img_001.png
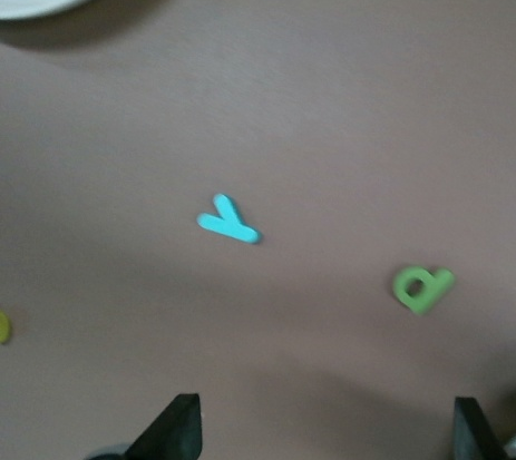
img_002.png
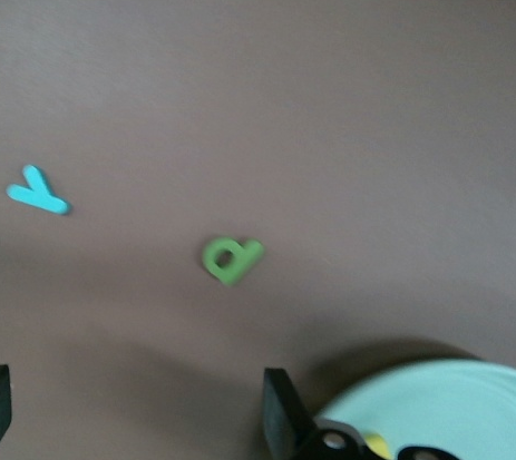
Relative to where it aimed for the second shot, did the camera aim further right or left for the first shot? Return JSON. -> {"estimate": "left"}
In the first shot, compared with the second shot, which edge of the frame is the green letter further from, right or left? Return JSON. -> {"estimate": "left"}
